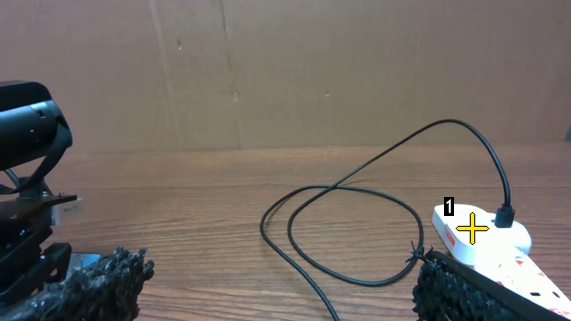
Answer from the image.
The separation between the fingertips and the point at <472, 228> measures 30.1 cm.
